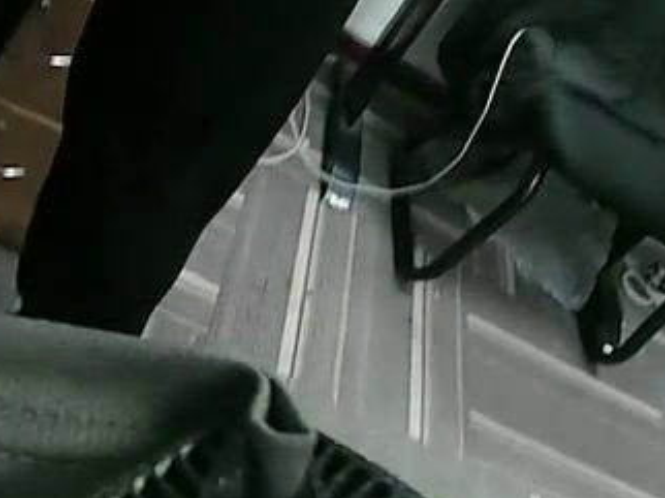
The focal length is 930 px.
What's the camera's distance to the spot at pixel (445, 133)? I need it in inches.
roughly 72.7 in

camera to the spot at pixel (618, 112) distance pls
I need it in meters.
roughly 1.626 m

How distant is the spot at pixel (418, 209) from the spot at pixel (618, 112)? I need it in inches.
roughly 16.1 in

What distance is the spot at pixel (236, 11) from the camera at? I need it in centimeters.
roughly 65.7 cm

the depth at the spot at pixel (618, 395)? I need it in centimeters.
roughly 177.4 cm

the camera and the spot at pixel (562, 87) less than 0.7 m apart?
nope

